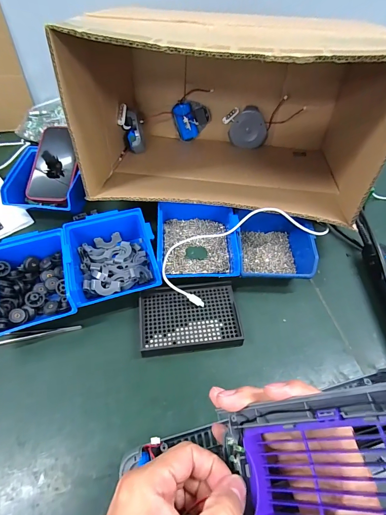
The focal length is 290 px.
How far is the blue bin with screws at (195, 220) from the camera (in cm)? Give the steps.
Opposite edges: (157, 242), (237, 242)
True span ≈ 12.2 cm
Apparent span = 237 − 157 = 80 px
Depth = focal length × true span / apparent span = 290 × 12.2 / 80 = 44.2 cm
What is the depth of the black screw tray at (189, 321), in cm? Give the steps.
Opposite edges: (139, 325), (238, 313)
True span ≈ 13.6 cm
Apparent span = √((238 − 139)² + (325 − 313)²) = 100 px
Depth = focal length × true span / apparent span = 290 × 13.6 / 100 = 39.4 cm
